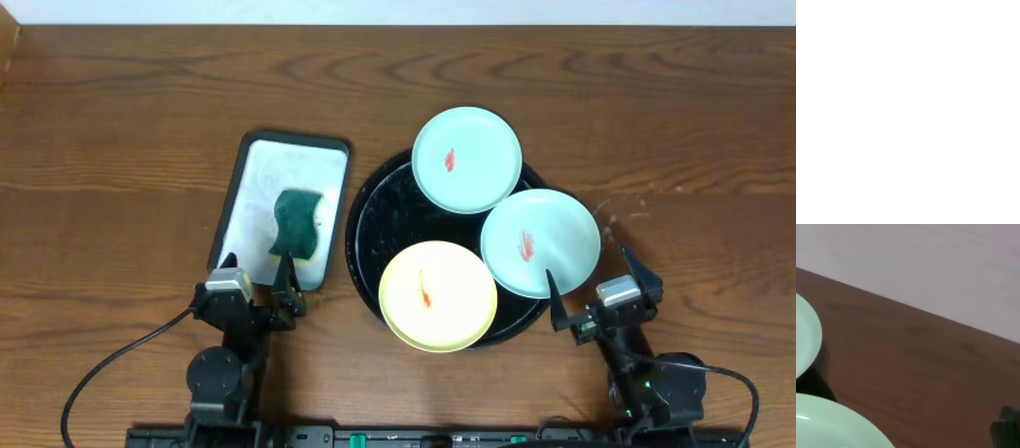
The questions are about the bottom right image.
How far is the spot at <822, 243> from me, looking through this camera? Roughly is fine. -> 59 centimetres.
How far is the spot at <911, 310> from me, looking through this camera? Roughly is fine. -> 63 centimetres.
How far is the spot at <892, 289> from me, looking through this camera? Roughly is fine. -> 63 centimetres.
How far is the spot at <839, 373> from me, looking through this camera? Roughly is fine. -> 40 centimetres.
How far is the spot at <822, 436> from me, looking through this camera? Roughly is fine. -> 28 centimetres.
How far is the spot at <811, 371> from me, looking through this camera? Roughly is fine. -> 36 centimetres.
